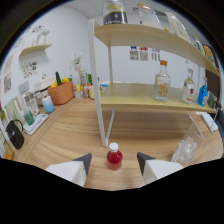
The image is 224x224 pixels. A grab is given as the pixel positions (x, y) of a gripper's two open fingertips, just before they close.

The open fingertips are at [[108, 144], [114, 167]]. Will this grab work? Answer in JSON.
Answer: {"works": true}

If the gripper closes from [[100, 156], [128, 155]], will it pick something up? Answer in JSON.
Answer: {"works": true}

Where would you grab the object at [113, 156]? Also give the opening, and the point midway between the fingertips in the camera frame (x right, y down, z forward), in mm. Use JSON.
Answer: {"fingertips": [[105, 155], [123, 154]], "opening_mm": 41, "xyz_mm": [5, 92, 174]}

